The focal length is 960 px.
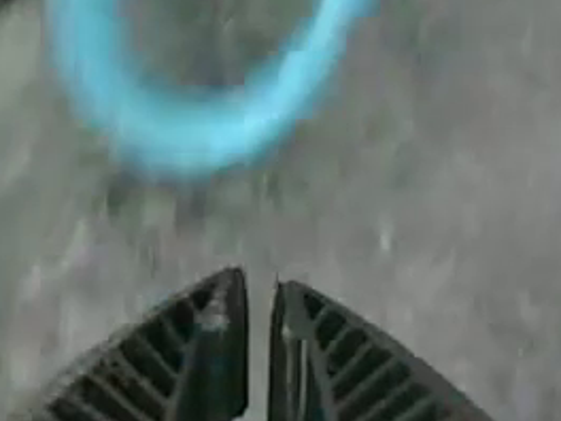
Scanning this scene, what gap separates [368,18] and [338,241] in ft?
0.28

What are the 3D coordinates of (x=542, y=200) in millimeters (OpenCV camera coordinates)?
(98, -3, 352)

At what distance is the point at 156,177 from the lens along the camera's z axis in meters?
0.33

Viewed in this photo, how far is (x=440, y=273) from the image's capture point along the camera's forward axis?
34.1 cm

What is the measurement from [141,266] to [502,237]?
5.10 inches

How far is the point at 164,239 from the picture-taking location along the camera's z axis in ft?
1.08

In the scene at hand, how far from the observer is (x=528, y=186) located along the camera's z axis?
13.85 inches

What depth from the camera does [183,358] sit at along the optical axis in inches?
4.83

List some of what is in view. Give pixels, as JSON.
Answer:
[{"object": "blue loop strap", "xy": [209, 98]}]

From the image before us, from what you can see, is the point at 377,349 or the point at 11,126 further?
the point at 11,126

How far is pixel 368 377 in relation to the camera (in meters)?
0.12

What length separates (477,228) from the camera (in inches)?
13.61

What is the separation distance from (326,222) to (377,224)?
1.9 cm

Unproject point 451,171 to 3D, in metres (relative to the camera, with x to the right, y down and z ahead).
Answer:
(0.063, -0.014, 0.348)

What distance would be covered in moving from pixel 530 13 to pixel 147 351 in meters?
0.28

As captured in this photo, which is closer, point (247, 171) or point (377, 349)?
point (377, 349)

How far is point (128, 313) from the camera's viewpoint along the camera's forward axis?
0.32m
